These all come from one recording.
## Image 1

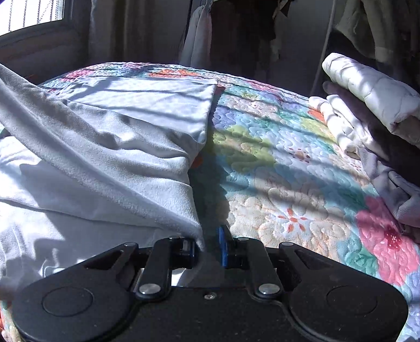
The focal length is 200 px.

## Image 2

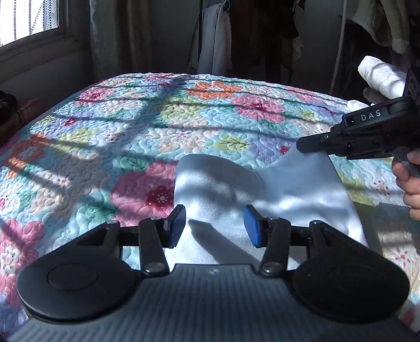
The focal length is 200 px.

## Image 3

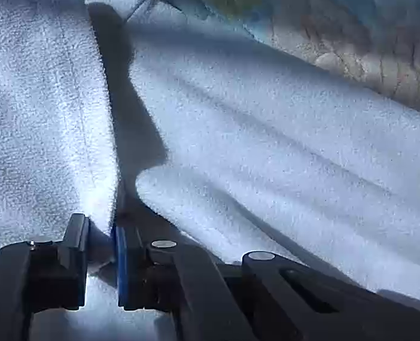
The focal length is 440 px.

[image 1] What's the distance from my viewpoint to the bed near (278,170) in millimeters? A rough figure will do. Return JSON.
{"result_mm": 295}
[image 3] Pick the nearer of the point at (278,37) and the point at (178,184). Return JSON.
{"result": "point at (178,184)"}
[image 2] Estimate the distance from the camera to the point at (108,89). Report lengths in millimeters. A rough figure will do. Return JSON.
{"result_mm": 658}
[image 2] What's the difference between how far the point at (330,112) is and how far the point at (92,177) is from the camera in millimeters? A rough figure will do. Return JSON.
{"result_mm": 244}
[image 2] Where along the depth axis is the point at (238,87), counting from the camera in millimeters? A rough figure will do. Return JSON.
{"result_mm": 654}
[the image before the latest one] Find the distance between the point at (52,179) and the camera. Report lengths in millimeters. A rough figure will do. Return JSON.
{"result_mm": 295}
